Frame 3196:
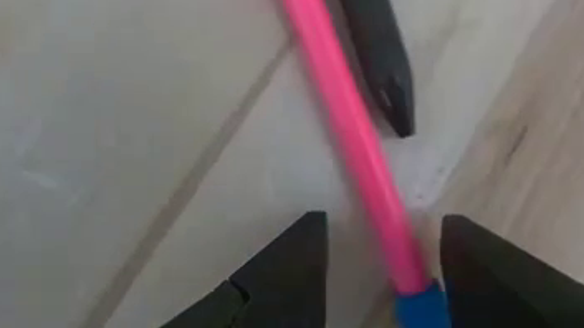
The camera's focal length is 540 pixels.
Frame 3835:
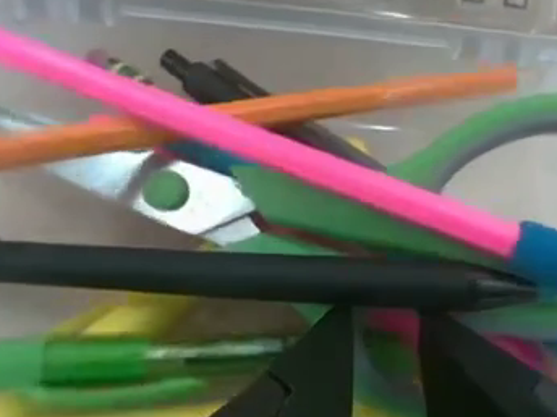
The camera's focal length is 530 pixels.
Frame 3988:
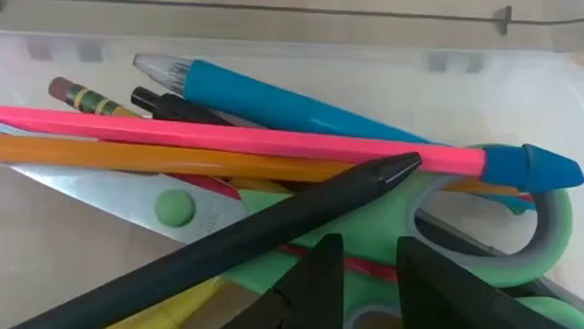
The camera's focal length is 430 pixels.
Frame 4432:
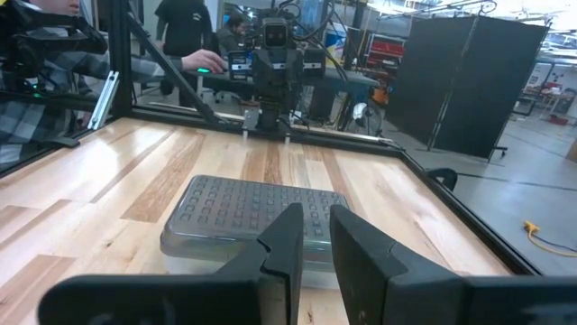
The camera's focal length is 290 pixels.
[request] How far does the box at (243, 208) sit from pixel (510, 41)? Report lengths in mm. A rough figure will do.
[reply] 4208
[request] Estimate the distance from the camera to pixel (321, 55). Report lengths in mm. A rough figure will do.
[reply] 563
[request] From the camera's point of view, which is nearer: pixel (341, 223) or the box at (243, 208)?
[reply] pixel (341, 223)
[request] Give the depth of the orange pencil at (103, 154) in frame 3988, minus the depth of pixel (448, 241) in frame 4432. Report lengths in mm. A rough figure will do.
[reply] -331
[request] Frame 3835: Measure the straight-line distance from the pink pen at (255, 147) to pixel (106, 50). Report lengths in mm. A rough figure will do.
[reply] 107
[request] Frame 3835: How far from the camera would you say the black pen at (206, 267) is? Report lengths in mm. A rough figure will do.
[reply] 109
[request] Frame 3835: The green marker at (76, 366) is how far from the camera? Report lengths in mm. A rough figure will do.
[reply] 114
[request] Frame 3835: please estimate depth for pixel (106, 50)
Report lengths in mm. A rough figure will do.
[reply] 194
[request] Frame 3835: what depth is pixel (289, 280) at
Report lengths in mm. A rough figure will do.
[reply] 105
